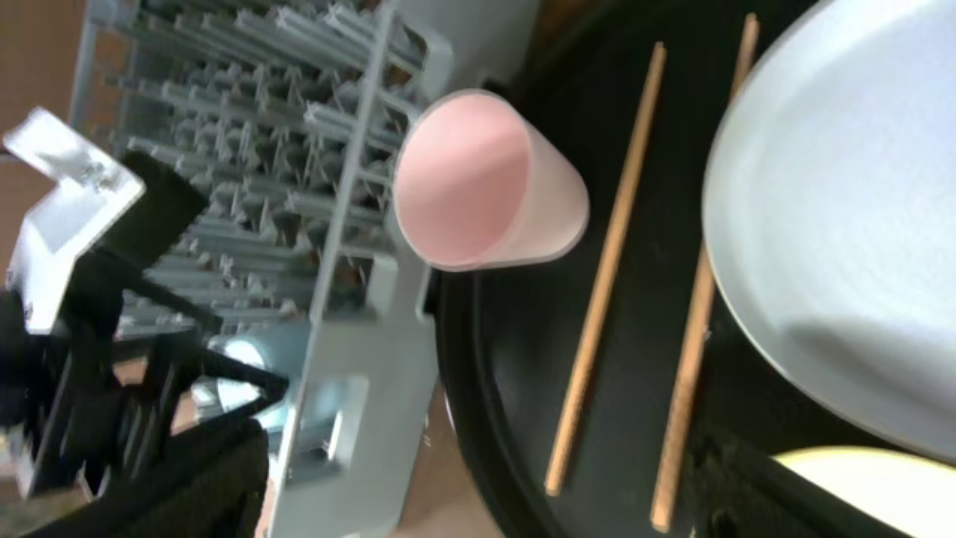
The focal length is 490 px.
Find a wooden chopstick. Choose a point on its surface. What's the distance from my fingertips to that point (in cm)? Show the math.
Where the fingertips would meet: at (472, 446), depth ≈ 9.5 cm
Wooden chopstick: at (655, 72), depth ≈ 24.8 cm
Ahead = object depth − fingertip depth = 24.8 − 9.5 = 15.3 cm
Right of the fingertips ≈ 9.3 cm
Down from the fingertips ≈ -13.5 cm
Total distance = √(ahead² + right² + down²) = √(15.3² + 9.3² + (-13.5)²) = 22.4 cm
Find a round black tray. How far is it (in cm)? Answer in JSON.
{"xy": [510, 308], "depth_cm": 29.2}
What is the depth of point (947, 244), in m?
0.18
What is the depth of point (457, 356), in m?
0.30
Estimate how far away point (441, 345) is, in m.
0.30
